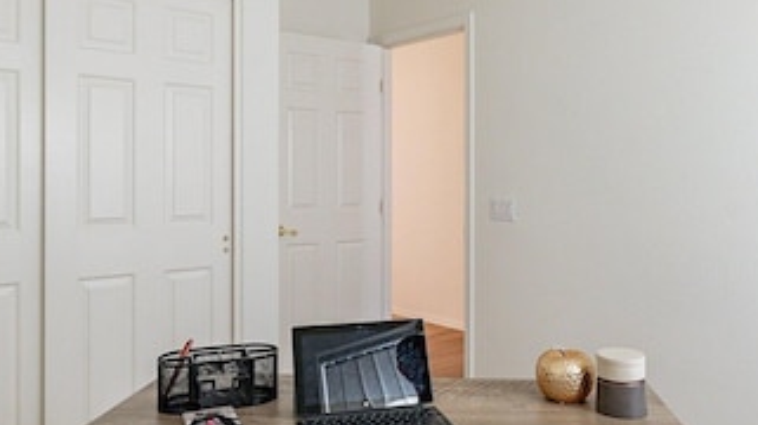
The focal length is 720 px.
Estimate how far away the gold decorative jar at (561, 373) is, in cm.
162.4
